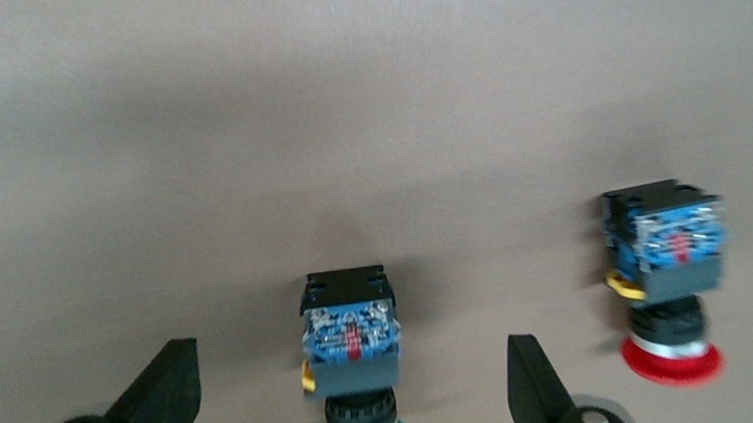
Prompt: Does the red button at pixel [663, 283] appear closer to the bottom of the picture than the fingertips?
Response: No.

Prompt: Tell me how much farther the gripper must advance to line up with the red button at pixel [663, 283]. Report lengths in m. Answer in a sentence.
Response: Depth-wise, along the approach, the red button at pixel [663, 283] lies in front of the fingers by 0.038 m.

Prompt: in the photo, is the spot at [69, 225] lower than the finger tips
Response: No.

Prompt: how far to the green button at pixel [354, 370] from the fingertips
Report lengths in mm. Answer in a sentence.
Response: The green button at pixel [354, 370] lies roughly 40 mm from the fingertips.

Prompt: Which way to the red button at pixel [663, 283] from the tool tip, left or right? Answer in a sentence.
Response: Relative to the end effector, the red button at pixel [663, 283] falls on the right.

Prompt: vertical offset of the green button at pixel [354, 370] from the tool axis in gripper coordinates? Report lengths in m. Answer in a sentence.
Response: For the arm to point straight at the green button at pixel [354, 370], its up/down shift in the gripper frame is 0.026 m down.

